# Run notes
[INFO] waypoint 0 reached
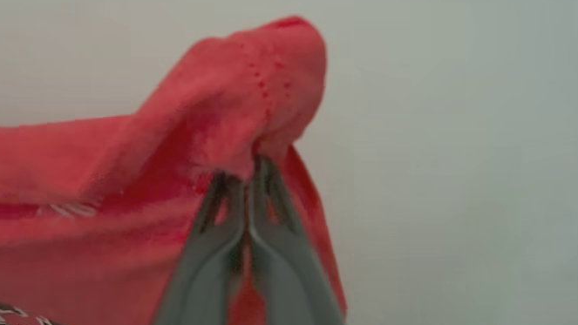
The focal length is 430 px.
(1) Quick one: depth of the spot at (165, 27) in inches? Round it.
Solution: 9
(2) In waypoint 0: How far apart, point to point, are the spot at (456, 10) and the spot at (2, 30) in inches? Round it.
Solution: 10
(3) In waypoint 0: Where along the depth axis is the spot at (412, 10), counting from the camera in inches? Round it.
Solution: 9
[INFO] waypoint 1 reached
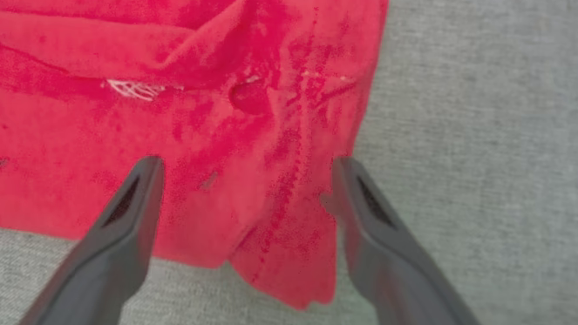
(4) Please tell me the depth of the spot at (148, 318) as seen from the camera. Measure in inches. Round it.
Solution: 5
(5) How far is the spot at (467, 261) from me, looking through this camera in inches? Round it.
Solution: 5
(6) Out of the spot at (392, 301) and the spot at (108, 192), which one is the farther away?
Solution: spot at (108, 192)
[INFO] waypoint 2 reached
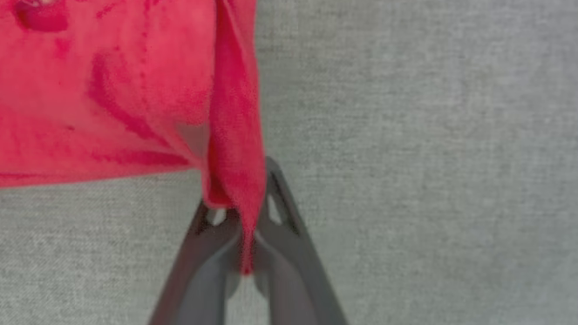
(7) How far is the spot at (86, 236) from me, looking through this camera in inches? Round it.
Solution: 5
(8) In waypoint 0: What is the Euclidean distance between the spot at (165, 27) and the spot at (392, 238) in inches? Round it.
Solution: 8
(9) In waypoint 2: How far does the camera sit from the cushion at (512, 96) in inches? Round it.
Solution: 6
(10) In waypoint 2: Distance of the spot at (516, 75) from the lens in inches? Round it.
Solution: 6
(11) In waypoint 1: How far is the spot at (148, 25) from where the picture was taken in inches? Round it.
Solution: 5
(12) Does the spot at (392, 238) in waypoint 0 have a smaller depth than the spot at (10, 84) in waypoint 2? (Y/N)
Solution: N.
